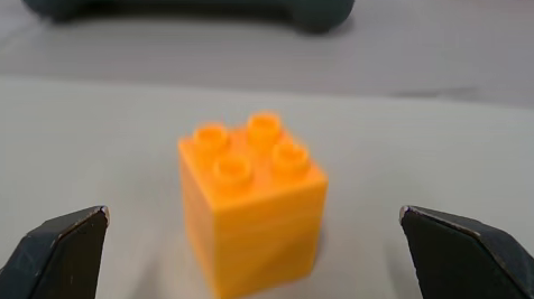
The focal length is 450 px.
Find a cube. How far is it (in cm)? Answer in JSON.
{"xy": [252, 205], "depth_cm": 10.8}
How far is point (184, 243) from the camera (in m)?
0.144
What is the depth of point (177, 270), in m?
0.136
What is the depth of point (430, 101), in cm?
20.8
